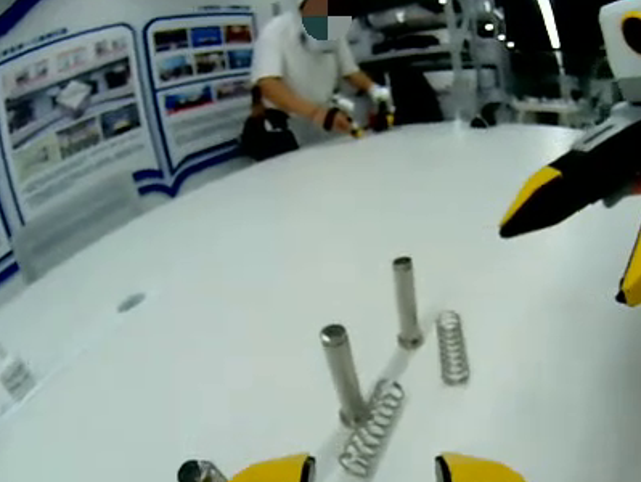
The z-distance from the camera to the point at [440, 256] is 1 foot.
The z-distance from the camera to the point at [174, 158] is 7 feet.
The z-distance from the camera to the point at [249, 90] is 8 feet.
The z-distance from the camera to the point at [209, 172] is 8 feet.
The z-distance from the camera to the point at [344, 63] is 5 feet.
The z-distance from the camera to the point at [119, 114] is 6 feet.
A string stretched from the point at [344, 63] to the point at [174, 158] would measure 4 feet.
